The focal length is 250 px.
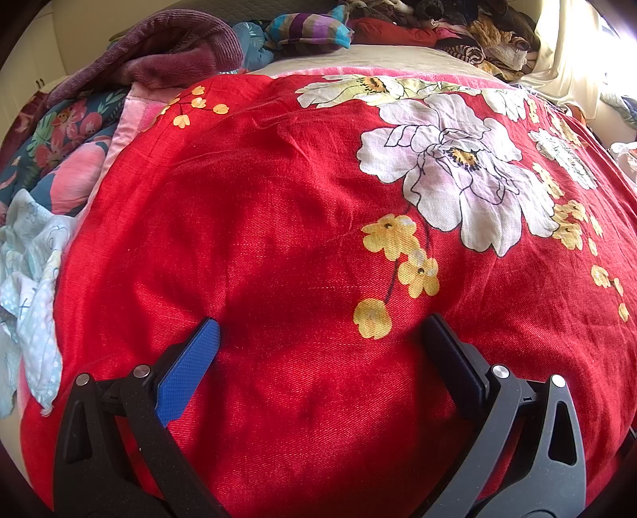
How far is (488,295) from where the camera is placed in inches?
3.97

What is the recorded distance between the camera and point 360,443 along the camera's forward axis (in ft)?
0.252

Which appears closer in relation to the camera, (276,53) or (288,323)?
(288,323)

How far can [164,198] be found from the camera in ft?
0.463

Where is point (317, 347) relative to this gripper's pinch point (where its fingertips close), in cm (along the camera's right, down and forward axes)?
(0.0, 0.5, -3.2)

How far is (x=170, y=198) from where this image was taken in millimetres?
139

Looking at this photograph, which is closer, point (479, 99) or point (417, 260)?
point (417, 260)

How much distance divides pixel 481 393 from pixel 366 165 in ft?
0.433

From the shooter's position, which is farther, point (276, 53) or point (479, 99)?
point (276, 53)

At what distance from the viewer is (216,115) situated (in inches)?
7.97

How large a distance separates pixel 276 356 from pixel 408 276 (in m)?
0.071

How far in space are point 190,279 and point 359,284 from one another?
0.083 metres

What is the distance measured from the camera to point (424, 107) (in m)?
0.170

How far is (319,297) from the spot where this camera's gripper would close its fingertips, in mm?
28

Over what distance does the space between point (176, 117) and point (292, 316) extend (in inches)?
8.40

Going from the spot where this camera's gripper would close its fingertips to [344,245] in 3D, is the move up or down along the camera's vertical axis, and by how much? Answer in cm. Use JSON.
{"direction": "up", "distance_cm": 3.9}

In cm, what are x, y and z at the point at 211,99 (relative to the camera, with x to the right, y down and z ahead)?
(-11.3, -16.3, 20.3)

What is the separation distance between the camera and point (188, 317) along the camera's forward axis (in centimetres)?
10.7

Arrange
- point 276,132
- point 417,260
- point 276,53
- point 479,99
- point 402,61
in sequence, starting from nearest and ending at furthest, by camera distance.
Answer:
point 417,260
point 276,132
point 479,99
point 402,61
point 276,53

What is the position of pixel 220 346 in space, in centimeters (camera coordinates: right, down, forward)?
(-4.7, 4.5, 10.5)

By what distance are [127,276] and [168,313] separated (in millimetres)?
39

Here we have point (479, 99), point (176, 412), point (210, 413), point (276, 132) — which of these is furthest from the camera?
point (479, 99)

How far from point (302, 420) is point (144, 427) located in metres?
0.062

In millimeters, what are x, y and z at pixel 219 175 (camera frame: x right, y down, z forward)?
(-62, -49, 141)

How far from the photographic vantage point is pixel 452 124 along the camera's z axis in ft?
0.524

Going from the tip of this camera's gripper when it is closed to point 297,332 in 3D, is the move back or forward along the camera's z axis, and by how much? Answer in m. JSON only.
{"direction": "back", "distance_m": 0.028}

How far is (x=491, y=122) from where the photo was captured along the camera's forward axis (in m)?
0.160
